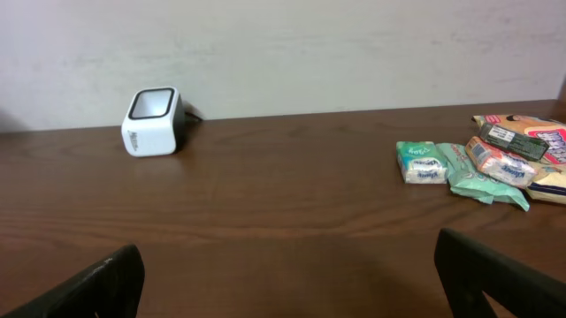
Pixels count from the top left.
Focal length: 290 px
Operator: How far left or right of the fingertips is the teal packet at (472, 185) (inches)? Just the number. Count right as positive.
Robot: 9.1
Operator: Exercise: find the lateral displacement from the fingertips to the dark green Zam-Buk box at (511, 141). Report lengths in inches. Just the number. Count right as positive.
Robot: 11.2
Operator: How far ahead of your fingertips is the teal packet at (472, 185), counting only the way the gripper faces (inches)? Just the number.
Robot: 9.1
